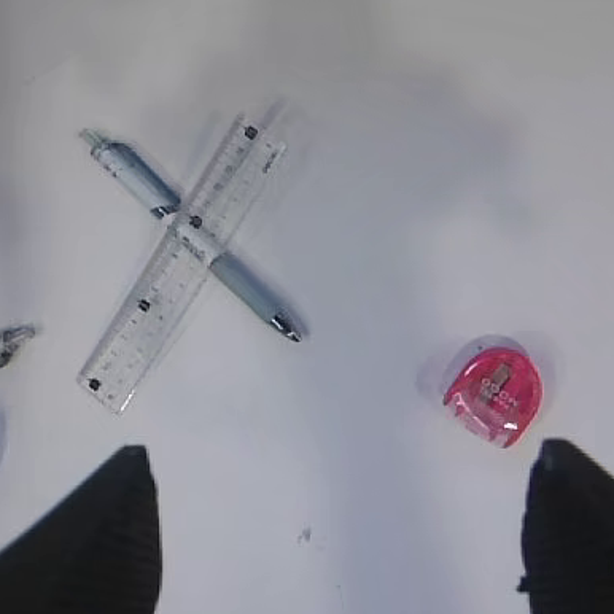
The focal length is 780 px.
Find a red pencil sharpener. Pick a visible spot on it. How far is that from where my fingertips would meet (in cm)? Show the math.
Where the fingertips would meet: pixel (335, 464), depth ≈ 12.1 cm
Red pencil sharpener: pixel (493, 395), depth ≈ 34.3 cm
Forward = object depth − fingertip depth = 34.3 − 12.1 = 22.2 cm
Right of the fingertips ≈ 6.7 cm
Down from the fingertips ≈ 1.6 cm
Straight-line distance = √(forward² + right² + down²) = √(22.2² + 6.7² + 1.6²) = 23.2 cm
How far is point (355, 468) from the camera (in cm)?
37.1
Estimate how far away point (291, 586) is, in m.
0.378
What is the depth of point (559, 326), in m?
0.351
